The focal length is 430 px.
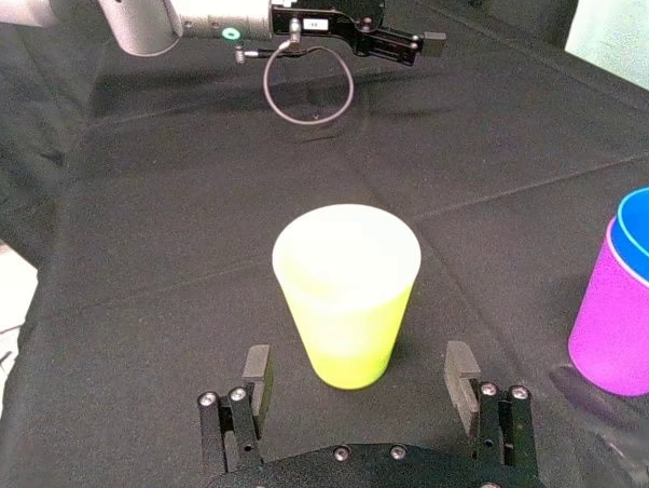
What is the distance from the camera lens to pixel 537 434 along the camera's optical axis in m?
0.201

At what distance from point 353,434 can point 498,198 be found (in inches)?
8.67

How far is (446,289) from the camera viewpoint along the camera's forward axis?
269mm

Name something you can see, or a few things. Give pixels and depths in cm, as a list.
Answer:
- yellow-green cup (347, 290): 21.3 cm
- purple cup (626, 323): 18.0 cm

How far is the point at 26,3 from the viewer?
0.343m

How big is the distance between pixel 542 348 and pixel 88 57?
909mm

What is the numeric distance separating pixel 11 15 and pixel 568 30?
79.1 centimetres

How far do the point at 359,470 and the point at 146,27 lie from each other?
38.3 cm

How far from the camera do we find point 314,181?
0.363 meters

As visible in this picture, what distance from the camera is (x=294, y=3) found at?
1.175 feet

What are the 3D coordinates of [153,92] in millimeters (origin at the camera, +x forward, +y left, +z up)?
(515, 207, 183)

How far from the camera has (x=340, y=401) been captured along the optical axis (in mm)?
220

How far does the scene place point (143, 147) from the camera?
421 millimetres

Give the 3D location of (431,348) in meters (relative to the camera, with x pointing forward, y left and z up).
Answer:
(0.240, -0.061, -0.059)

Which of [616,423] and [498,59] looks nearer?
[616,423]

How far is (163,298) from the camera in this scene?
0.277 metres

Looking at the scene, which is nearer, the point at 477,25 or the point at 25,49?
the point at 477,25

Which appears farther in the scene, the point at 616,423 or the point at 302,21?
the point at 302,21
